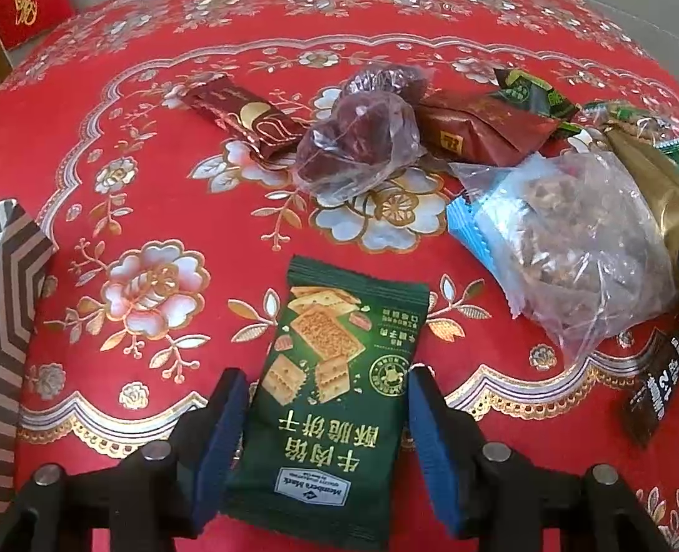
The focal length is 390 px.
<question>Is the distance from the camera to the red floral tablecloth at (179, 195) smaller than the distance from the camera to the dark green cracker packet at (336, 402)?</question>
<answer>No.</answer>
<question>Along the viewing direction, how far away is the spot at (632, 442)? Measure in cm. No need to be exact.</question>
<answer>11 cm.</answer>
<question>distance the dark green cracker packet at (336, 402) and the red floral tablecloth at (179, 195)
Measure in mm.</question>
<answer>120 mm.</answer>
